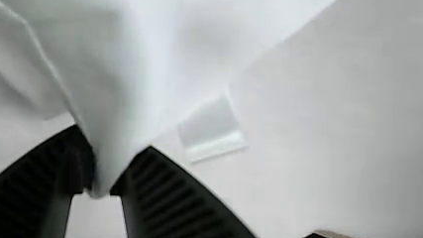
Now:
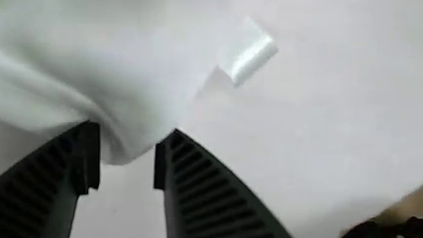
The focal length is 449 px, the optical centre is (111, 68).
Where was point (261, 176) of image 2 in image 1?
hidden
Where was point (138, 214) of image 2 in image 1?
hidden
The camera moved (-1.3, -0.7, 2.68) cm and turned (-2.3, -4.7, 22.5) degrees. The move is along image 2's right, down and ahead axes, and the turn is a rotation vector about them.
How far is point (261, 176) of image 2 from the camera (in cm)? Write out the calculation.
Match in image 1: hidden, so can't triangulate
Depth by eye ≈ 15.8 cm
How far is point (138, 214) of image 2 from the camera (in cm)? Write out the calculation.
Match in image 1: hidden, so can't triangulate
Depth by eye ≈ 15.5 cm
